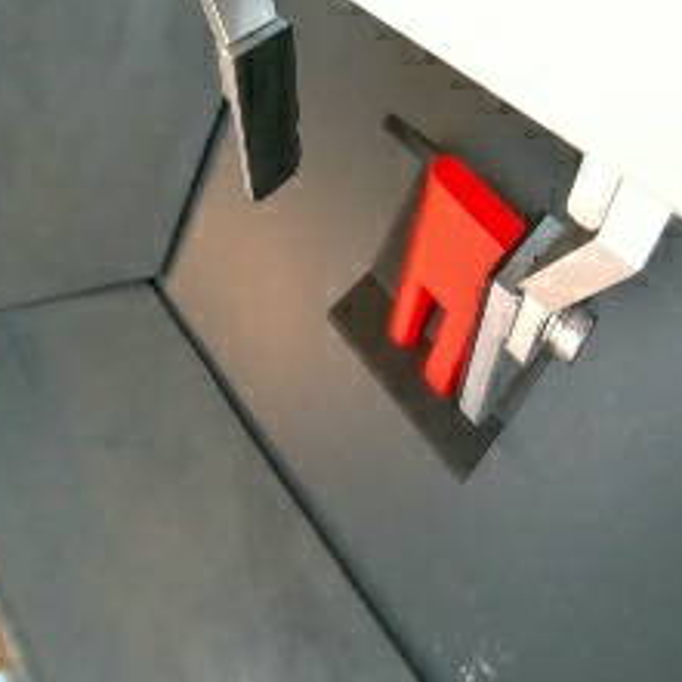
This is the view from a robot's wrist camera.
The z-distance from the camera to the point at (495, 226) is 22.5 cm.
Along the optical axis, the point at (390, 590) is offset behind the point at (652, 575) by 8.7 cm.
With the point at (637, 624) set to zero depth, the point at (334, 78) sits at 7.6 cm.
The distance between the lens and the point at (640, 325) is 26.4 cm.
The distance between the lens and the point at (541, 618) is 30.0 cm.
A string stretched from the point at (334, 78) to the point at (495, 226) would measure 17.8 cm.
